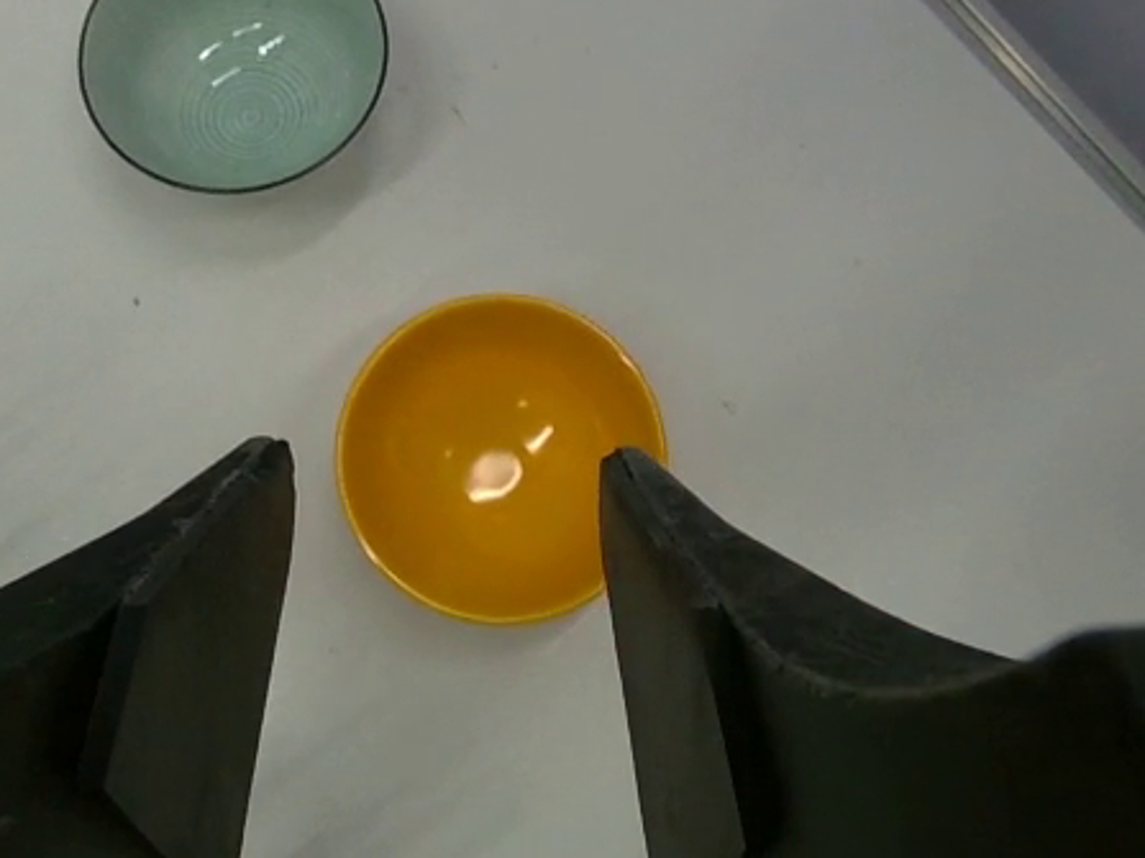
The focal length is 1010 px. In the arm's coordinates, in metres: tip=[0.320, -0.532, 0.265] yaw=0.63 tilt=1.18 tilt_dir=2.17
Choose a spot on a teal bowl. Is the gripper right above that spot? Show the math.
Teal bowl: pixel (236, 34)
Going straight down, the gripper lands at: (431, 564)
Gap right in the image ≈ -0.079 m
Gap up in the image ≈ 0.209 m
Image right, in the arm's axes = (cos(yaw), sin(yaw)) = (cos(0.63), sin(0.63)) = (0.808, 0.589)
Image up, in the arm's axes = (-sin(yaw), cos(yaw)) = (-0.589, 0.808)
Move = gap right × image right + gap up × image up = -0.079 × (0.808, 0.589) + 0.209 × (-0.589, 0.808) = (-0.187, 0.122) m
Target = tip + move = (0.320, -0.532) + (-0.187, 0.122) = (0.133, -0.410) m
Length of the move = √((-0.187)² + 0.122²) = 0.223 m
Lined up (within 0.02 m)? 0.223 ≥ 0.02, so no
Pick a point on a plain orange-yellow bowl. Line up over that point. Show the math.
Plain orange-yellow bowl: pixel (487, 411)
Going straight down, the gripper lands at: (431, 564)
Gap right in the image ≈ 0.020 m
Gap up in the image ≈ 0.057 m
Image right, in the arm's axes = (cos(yaw), sin(yaw)) = (cos(0.63), sin(0.63)) = (0.808, 0.589)
Image up, in the arm's axes = (-sin(yaw), cos(yaw)) = (-0.589, 0.808)
Move = gap right × image right + gap up × image up = 0.020 × (0.808, 0.589) + 0.057 × (-0.589, 0.808) = (-0.017, 0.058) m
Target = tip + move = (0.320, -0.532) + (-0.017, 0.058) = (0.303, -0.474) m
Length of the move = √((-0.017)² + 0.058²) = 0.060 m
Lined up already (within 0.02 m)? 0.060 ≥ 0.02, so no
